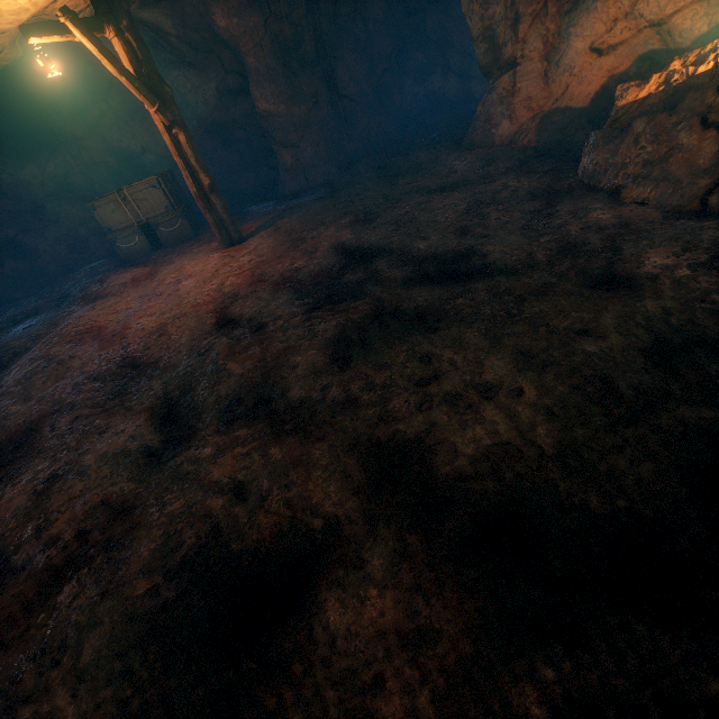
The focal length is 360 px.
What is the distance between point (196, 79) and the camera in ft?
35.6

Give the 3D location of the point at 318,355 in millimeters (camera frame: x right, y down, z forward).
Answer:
(-437, -42, 3832)

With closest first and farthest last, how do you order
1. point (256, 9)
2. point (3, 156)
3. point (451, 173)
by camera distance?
point (451, 173) < point (256, 9) < point (3, 156)

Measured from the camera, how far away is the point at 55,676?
209cm

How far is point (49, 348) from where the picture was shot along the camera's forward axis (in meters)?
6.24

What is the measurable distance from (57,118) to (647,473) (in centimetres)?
1596

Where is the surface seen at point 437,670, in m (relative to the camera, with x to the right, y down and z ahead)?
(0.36, 1.42, 1.64)

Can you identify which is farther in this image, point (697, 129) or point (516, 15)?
point (516, 15)

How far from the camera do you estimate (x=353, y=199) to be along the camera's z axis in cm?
876

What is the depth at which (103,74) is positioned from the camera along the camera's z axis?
10.6 metres

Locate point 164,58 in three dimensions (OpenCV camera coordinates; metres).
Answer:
(-5.74, -8.84, 10.58)

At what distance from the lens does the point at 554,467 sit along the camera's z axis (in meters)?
2.17

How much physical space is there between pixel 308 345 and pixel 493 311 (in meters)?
1.98

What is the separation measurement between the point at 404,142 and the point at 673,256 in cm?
1081

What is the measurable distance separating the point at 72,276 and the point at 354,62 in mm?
11802

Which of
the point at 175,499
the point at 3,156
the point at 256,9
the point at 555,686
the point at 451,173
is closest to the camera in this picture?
the point at 555,686

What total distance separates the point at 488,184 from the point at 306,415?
217 inches

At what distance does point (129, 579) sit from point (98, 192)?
14829mm

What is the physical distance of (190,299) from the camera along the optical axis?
6.46 meters

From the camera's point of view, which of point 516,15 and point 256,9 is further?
point 256,9

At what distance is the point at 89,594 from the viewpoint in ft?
8.06

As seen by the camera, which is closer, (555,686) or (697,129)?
(555,686)

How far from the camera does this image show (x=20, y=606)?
2537 mm
